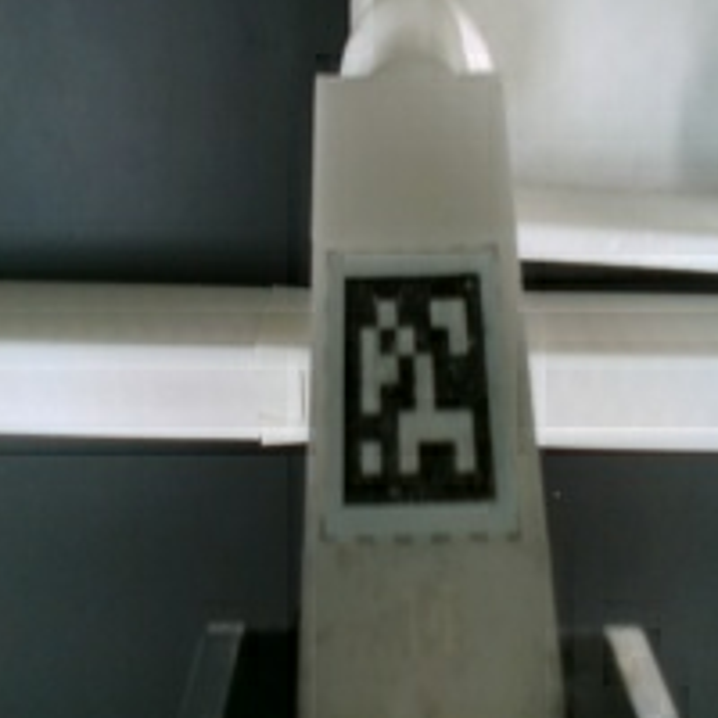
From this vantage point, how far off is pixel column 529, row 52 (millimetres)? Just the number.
189
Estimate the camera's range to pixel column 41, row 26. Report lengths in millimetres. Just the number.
196
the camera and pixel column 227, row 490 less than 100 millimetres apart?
No
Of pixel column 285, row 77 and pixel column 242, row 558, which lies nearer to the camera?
pixel column 285, row 77
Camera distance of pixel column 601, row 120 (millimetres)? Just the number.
193
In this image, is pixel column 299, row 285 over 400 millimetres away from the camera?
No
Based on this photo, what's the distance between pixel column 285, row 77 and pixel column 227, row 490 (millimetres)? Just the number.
102
